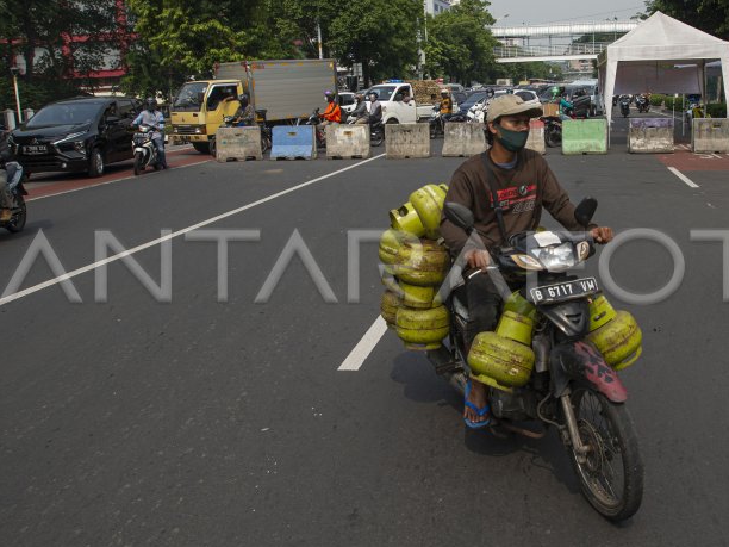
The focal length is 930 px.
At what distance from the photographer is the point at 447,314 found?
4664mm

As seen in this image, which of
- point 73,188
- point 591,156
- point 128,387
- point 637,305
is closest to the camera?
point 128,387

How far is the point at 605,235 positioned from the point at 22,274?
7091 millimetres

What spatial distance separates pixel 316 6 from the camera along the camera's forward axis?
176 ft

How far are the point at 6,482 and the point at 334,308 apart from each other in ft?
11.5

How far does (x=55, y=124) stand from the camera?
69.6 ft

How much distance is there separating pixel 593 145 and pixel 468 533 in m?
20.5

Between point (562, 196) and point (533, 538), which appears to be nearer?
point (533, 538)

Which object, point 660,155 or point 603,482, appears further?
point 660,155

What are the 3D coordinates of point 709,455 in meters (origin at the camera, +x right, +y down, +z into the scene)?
(1.61, 0.85, 4.27)

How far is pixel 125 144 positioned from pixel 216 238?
474 inches

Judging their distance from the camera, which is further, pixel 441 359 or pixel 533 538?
pixel 441 359

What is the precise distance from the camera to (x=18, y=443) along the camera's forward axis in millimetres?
4893

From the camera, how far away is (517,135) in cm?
432

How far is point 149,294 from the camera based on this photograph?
831 cm

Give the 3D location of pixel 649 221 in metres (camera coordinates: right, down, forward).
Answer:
(3.61, -0.66, 11.60)

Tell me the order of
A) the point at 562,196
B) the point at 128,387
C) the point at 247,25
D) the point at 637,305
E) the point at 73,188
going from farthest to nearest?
1. the point at 247,25
2. the point at 73,188
3. the point at 637,305
4. the point at 128,387
5. the point at 562,196

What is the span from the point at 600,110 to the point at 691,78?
34.3ft

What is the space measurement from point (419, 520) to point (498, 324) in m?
0.92

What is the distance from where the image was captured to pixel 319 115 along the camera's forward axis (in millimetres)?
32571

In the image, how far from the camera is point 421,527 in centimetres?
375

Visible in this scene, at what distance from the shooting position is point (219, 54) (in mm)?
42169

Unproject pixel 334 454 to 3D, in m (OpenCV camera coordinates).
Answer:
(-0.14, 0.87, 4.53)
